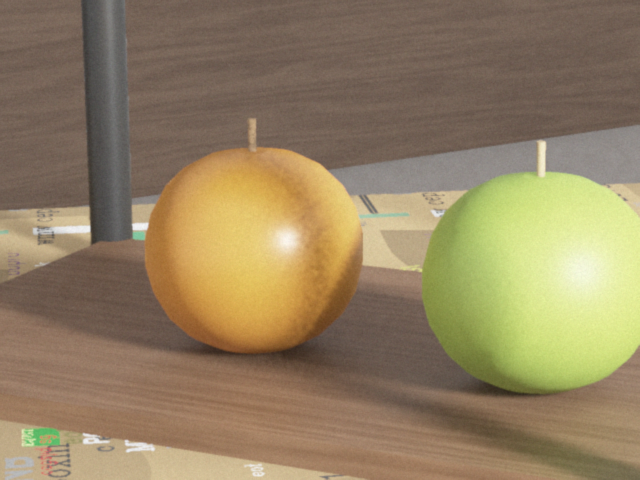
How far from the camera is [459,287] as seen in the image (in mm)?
613

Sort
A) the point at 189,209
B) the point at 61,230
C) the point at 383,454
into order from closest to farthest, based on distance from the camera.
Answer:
the point at 383,454 < the point at 189,209 < the point at 61,230

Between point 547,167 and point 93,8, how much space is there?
4.048 m

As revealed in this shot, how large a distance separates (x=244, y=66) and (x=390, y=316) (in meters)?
3.945

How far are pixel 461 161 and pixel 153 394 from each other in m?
4.258

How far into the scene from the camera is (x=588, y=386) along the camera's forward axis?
642 mm

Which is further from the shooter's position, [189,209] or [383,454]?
[189,209]

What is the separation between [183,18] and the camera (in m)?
4.536

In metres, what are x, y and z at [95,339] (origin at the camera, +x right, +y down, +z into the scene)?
(-0.072, 0.032, 0.696)

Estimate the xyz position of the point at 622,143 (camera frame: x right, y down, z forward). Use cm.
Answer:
(70.6, -22.5, 504.8)

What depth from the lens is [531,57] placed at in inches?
198.65

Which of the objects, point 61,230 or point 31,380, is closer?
point 31,380

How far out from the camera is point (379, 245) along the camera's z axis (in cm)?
84.4

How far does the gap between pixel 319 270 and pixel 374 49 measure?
13.712 ft

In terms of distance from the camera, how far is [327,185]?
664 mm

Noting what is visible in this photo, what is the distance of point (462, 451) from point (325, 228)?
97mm

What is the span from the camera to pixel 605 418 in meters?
0.614

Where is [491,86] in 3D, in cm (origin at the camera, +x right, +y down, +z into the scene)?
(39.6, -35.5, 500.1)

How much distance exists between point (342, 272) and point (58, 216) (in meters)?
0.266

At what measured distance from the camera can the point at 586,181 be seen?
2.062 feet

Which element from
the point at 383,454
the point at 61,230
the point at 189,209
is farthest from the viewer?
the point at 61,230

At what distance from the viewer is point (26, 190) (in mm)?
4423
